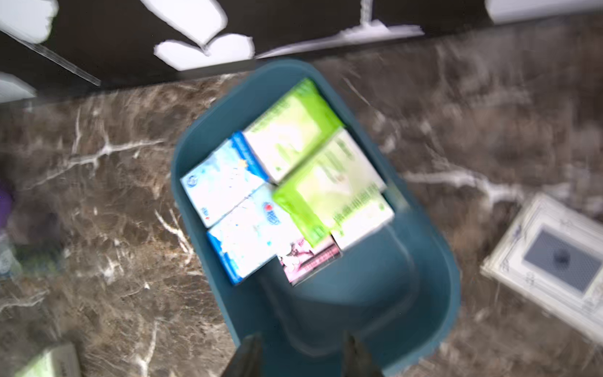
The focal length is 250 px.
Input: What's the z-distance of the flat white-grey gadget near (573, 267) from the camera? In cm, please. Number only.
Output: 17.3
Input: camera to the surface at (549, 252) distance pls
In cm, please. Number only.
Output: 17.9
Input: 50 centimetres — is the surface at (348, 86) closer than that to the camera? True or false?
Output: true
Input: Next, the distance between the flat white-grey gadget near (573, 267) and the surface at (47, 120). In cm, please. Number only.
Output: 67.1
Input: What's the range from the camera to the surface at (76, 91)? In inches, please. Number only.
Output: 15.9
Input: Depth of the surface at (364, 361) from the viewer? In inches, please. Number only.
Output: 2.8
